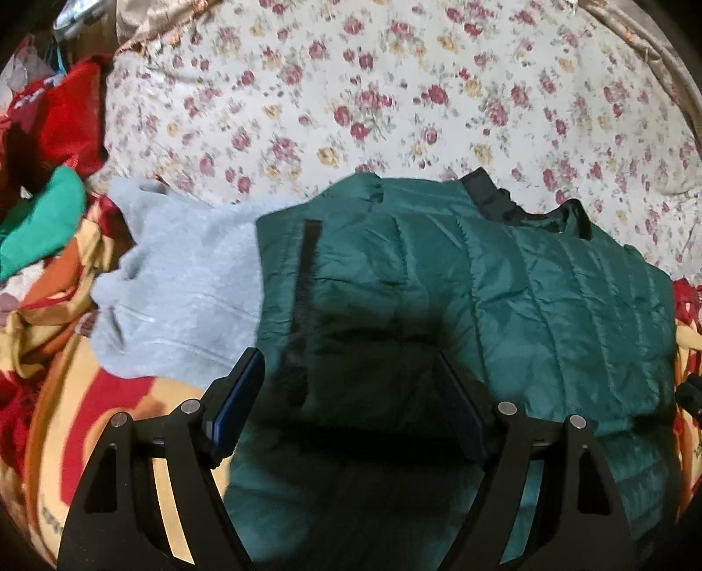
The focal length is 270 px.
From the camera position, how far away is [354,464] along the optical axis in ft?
0.399

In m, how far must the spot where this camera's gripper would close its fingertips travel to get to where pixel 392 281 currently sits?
0.045

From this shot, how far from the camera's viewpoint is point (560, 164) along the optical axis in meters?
0.234

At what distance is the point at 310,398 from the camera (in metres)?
0.138

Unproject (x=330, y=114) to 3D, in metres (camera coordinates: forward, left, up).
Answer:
(0.269, 0.020, 0.201)

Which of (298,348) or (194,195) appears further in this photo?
(194,195)

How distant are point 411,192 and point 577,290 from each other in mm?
160

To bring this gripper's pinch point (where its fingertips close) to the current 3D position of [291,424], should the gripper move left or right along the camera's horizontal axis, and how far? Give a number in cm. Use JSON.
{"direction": "left", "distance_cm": 3.1}

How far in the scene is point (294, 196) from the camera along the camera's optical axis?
29.0cm

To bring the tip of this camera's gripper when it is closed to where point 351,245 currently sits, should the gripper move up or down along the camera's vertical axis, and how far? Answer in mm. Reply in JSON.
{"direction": "up", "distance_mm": 57}

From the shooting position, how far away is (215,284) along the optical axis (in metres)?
0.204

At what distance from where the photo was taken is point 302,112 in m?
0.275

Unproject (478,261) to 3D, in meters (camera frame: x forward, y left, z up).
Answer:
(0.156, -0.082, 0.017)

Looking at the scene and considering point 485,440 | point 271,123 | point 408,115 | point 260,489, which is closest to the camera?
point 485,440

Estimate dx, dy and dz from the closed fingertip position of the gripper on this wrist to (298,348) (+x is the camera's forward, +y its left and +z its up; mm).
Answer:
(2, 25, 4)

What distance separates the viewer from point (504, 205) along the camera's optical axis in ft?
0.688

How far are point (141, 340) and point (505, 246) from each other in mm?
304

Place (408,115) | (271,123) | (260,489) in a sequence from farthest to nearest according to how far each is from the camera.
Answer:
(271,123) > (408,115) > (260,489)

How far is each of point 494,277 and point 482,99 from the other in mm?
237

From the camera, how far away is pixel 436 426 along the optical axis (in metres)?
0.131

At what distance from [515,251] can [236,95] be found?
38.6 centimetres

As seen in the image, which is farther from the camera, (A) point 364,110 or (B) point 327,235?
(A) point 364,110

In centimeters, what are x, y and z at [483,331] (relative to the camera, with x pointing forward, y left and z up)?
(13.6, -7.5, -2.4)

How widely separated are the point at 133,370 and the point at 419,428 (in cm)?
20.7

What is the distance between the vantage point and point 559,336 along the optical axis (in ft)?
0.412

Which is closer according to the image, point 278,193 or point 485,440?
point 485,440

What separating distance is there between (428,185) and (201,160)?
29.0cm
